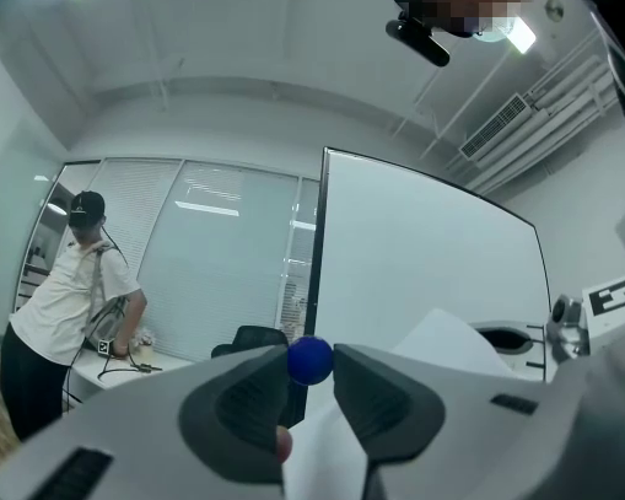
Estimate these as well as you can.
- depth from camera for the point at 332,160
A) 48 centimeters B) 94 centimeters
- A) 48 centimeters
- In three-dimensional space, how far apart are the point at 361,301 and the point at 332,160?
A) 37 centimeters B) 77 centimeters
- A) 37 centimeters
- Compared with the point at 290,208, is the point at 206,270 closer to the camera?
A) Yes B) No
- A) Yes
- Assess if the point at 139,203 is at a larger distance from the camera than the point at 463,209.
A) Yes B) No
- A) Yes
